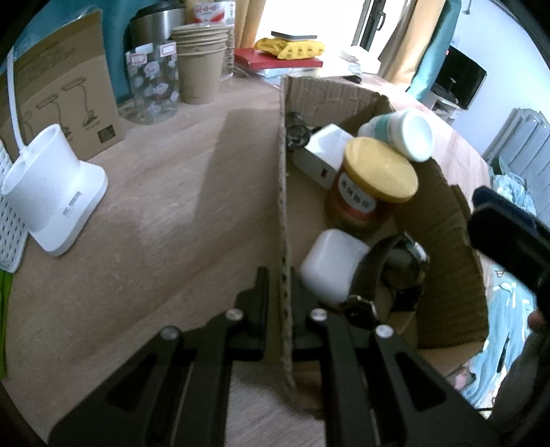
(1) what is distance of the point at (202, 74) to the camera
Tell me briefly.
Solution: Seen from the camera, the point at (202, 74) lies at a depth of 8.4 inches.
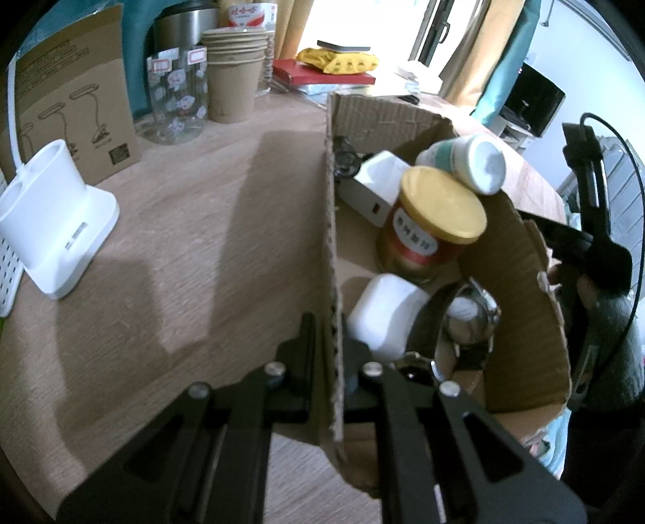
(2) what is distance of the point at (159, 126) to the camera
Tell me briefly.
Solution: Seen from the camera, the point at (159, 126) lies at a depth of 7.6 inches.
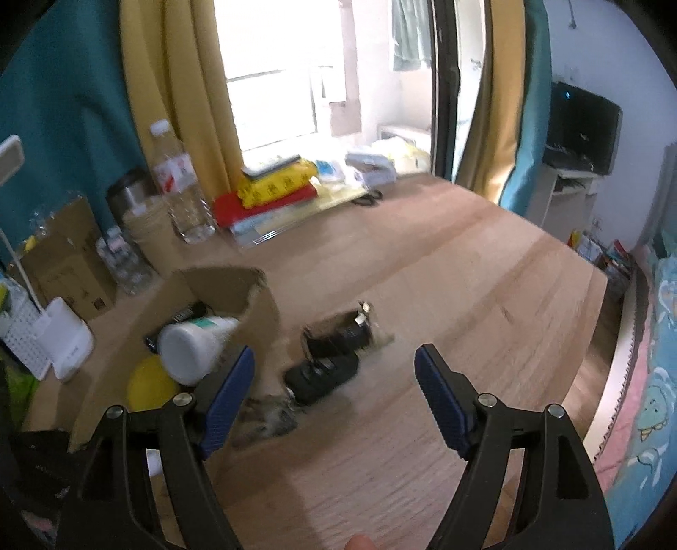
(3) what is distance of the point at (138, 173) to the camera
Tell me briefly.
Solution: Seen from the camera, the point at (138, 173) lies at a depth of 12.3 inches.
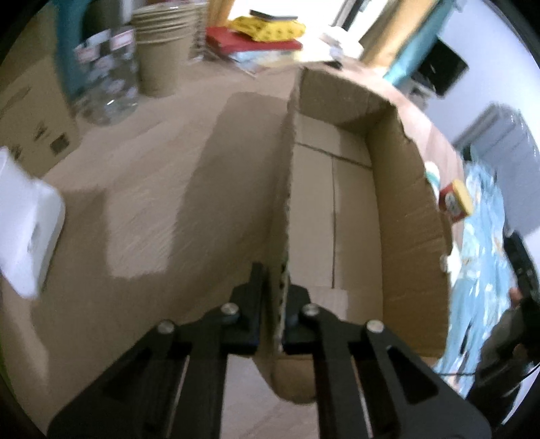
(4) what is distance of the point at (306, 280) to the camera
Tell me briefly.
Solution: Seen from the camera, the point at (306, 280) lies at a depth of 5.8 inches.
